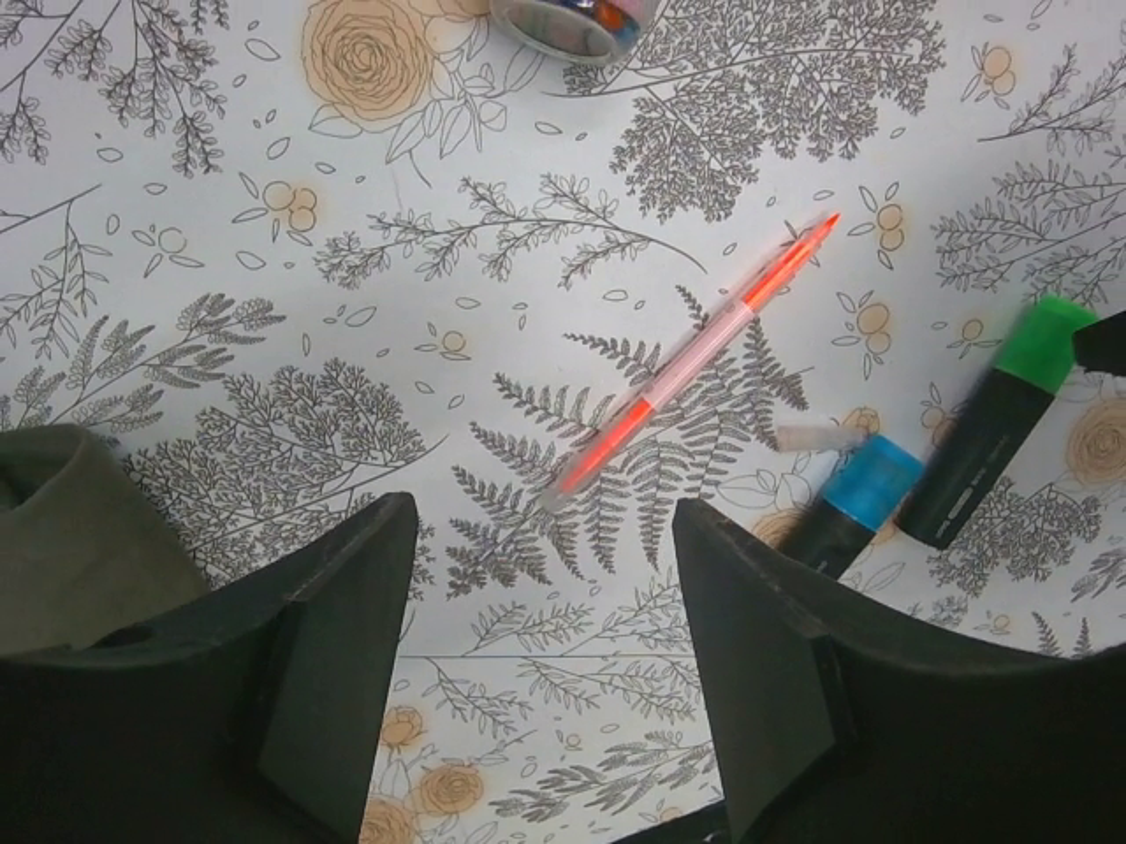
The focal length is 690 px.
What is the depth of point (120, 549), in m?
0.23
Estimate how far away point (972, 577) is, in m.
0.30
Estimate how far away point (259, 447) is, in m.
0.24
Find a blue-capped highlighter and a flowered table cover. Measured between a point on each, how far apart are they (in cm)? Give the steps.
Blue-capped highlighter: pixel (862, 496), depth ≈ 26.2 cm
Flowered table cover: pixel (342, 254), depth ≈ 22.7 cm
Difference in the image plane ≈ 20.6 cm
Depth difference = 26.2 - 22.7 = 3.5 cm
Total distance = √(difference in the image plane² + depth difference²) = √(20.6² + 3.5²) = 20.9 cm
